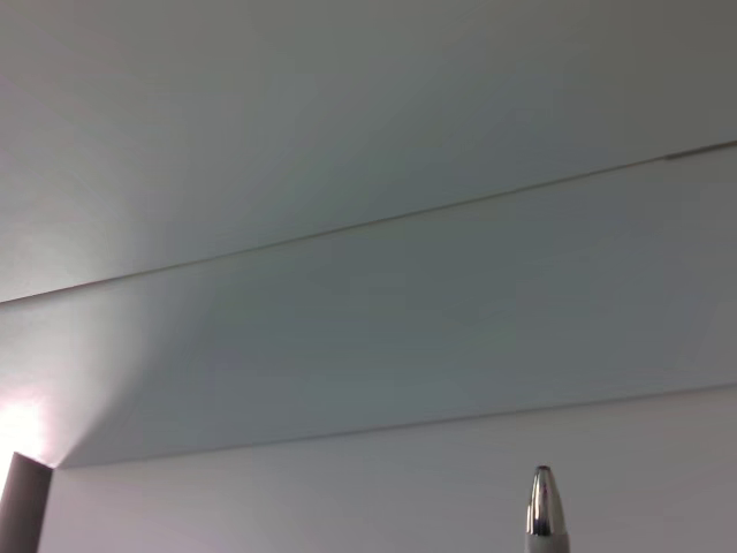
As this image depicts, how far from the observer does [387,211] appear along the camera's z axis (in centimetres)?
51.2

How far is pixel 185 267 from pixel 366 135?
8.86 inches

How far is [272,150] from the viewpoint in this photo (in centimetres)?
46.1

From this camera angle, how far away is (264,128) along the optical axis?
1.457ft

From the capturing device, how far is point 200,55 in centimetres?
39.7

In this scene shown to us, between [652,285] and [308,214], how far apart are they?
0.981 ft

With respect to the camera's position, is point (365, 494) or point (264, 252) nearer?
point (264, 252)

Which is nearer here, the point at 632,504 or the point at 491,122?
the point at 491,122

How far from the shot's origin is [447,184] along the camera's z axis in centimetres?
48.6

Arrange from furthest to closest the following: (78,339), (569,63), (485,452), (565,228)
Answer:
(485,452)
(78,339)
(565,228)
(569,63)

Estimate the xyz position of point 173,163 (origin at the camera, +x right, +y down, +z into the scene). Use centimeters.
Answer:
(-13.7, -7.8, 47.4)

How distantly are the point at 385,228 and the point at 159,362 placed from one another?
34.9cm

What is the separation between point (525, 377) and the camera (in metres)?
0.754

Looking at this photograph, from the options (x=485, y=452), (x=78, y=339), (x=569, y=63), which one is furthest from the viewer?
(x=485, y=452)

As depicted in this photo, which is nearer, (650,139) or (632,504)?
(650,139)

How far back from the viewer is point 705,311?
633mm

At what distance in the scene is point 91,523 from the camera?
3.344 ft

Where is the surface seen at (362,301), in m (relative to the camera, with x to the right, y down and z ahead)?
(-0.013, 0.021, 0.626)

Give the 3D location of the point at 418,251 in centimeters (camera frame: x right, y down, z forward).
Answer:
(3.4, -2.1, 55.7)

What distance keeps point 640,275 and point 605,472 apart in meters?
0.294

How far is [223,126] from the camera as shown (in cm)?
44.4

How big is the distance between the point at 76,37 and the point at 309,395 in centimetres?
51.1

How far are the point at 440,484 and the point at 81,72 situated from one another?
61.8 cm
